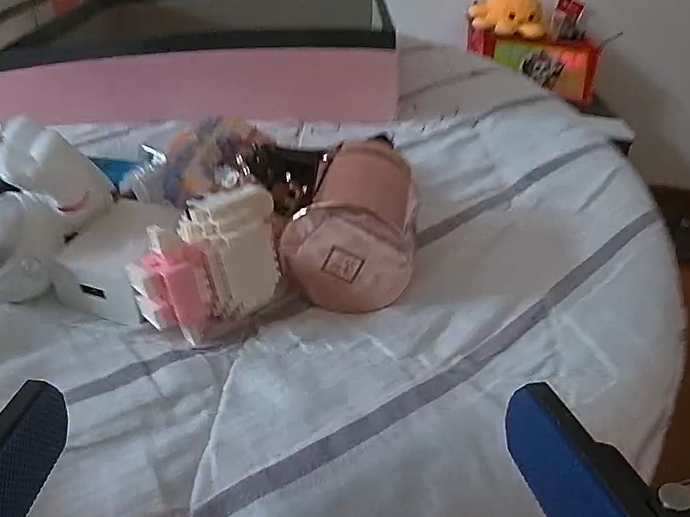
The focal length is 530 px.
Comparing the yellow plush toy with the pink cylindrical pouch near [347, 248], which is smaller in real life? Answer: The pink cylindrical pouch
Given that the pink cylindrical pouch won't move, must the yellow plush toy go left or right to reach it? Answer: Left
From the yellow plush toy, is the pink cylindrical pouch down or up in the frame? Answer: Down
Depth from the camera, the yellow plush toy as reference: is the pink cylindrical pouch closer or farther? Answer: Closer
